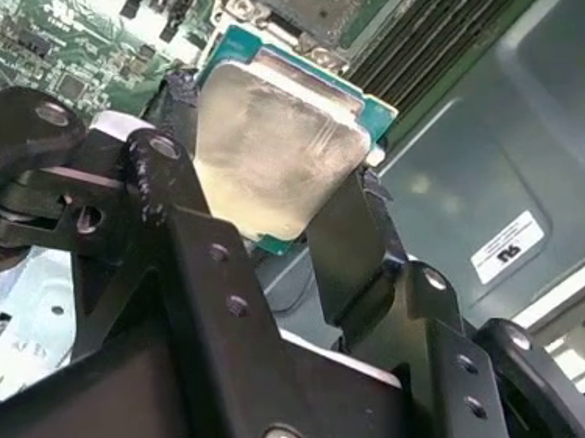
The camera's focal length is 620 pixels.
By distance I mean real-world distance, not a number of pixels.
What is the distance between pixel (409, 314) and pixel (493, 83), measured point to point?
~22.2 centimetres
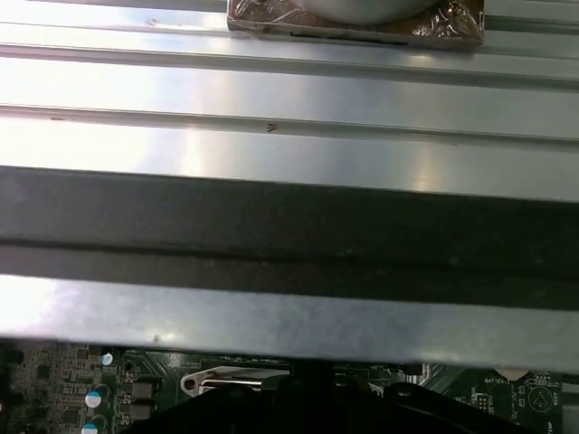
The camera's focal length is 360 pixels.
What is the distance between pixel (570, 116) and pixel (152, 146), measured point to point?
~26.7 centimetres
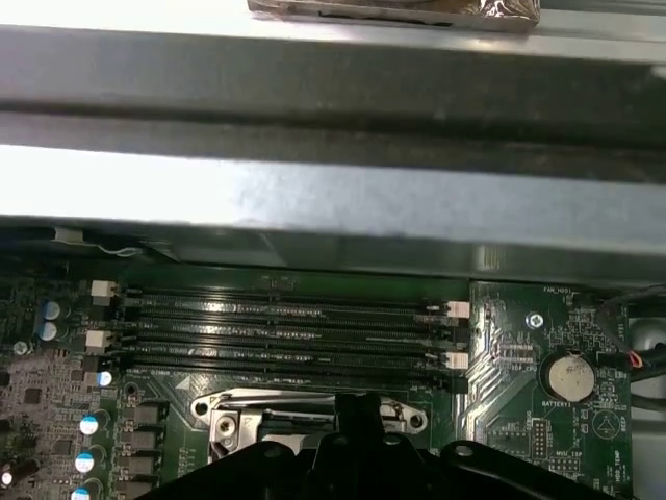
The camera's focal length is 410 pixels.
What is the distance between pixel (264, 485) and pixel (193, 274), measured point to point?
~11.0 centimetres
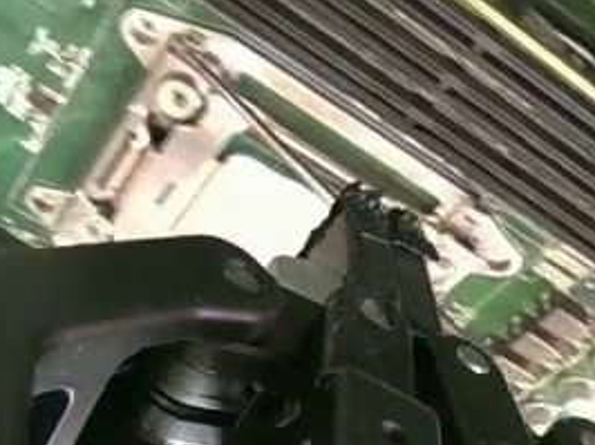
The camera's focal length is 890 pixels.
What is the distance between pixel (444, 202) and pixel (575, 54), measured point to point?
~5.6 centimetres
